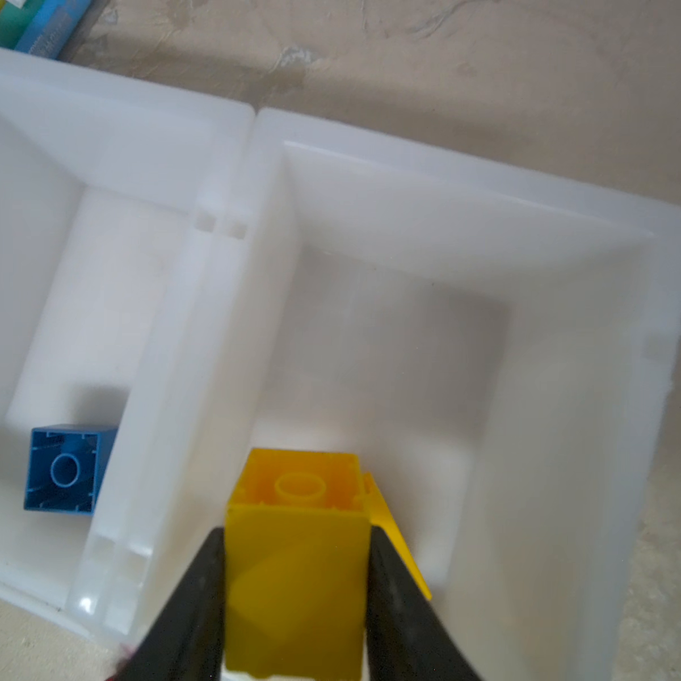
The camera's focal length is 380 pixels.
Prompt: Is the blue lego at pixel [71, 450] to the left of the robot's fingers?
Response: Yes

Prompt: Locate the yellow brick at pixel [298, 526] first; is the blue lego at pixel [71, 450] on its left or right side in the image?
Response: Left

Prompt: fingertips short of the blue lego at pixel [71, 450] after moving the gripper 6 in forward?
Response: No

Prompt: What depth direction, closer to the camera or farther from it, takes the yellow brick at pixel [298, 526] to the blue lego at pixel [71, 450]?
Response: Farther

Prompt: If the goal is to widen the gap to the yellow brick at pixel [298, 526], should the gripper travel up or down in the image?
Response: Down

